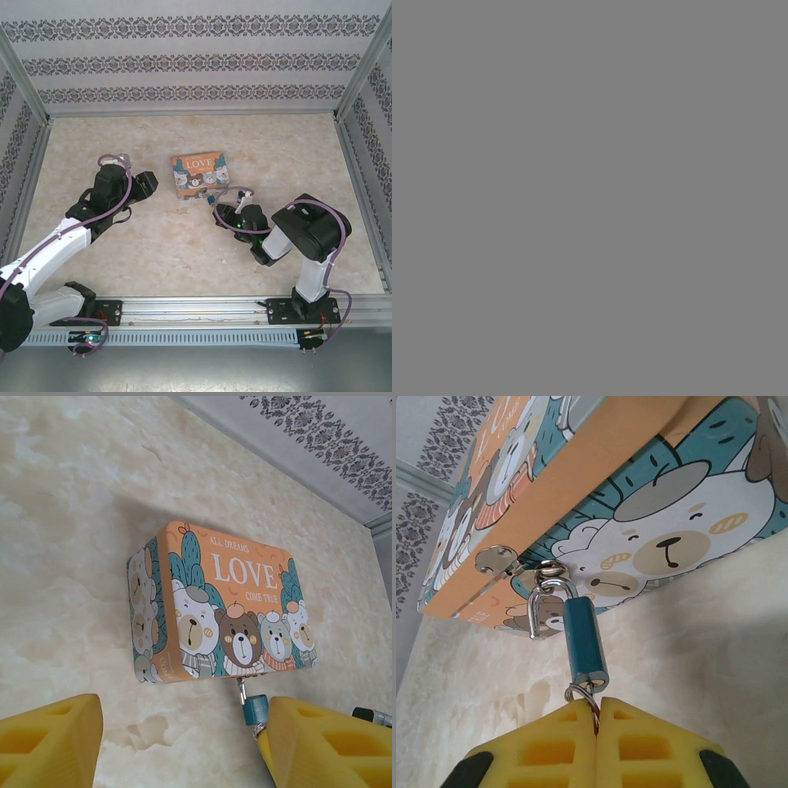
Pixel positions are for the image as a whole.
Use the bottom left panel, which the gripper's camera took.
- What's the horizontal offset of the padlock located at column 256, row 709 from the tool tip in this view? Answer in a sentence.
- My estimate is 68 mm to the right.
- What's the horizontal offset of the tin located at column 220, row 600 from the tool tip in this view? Answer in a sentence.
- My estimate is 30 mm to the right.
- Forward distance along the approach axis, fingertips to the padlock located at column 256, row 709? Tell me briefly.
- The padlock located at column 256, row 709: 157 mm.
- Advance the TCP 300 mm along its approach direction: would it remain short of the tin located at column 220, row 600?
- nope
